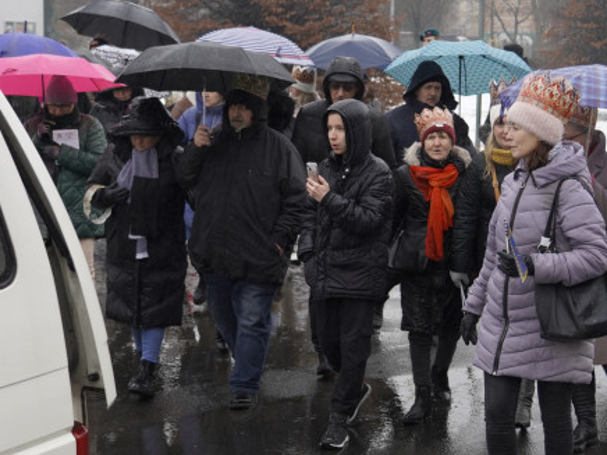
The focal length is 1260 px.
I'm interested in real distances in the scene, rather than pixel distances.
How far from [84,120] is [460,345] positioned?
3179 mm

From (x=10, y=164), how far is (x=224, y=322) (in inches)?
165

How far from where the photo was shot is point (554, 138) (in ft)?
17.5

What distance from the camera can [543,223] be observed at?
5.32 m

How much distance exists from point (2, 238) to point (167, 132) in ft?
13.6

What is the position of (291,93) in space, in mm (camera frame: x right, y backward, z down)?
(-104, -11537, -1208)

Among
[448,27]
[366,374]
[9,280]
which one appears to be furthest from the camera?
[448,27]

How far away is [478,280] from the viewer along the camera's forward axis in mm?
5623

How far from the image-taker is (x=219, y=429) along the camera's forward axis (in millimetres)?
7218

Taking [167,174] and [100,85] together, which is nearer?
[167,174]

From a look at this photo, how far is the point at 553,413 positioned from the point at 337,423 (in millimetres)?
1726

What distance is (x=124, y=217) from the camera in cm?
771

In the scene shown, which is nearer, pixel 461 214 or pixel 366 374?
pixel 461 214

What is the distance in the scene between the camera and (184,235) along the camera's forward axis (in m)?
7.78

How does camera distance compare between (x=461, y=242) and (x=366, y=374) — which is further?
(x=366, y=374)

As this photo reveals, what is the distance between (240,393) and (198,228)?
1.03 m

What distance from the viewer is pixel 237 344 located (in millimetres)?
7556

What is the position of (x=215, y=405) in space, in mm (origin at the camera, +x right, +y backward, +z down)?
(-541, -7706, 1092)

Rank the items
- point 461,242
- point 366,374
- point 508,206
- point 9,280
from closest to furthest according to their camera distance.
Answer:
1. point 9,280
2. point 508,206
3. point 461,242
4. point 366,374

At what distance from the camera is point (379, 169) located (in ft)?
22.5

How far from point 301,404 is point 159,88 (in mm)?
2094

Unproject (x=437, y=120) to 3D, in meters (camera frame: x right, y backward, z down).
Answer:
(0.77, -7.24, -0.61)

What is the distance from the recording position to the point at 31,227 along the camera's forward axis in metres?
3.69
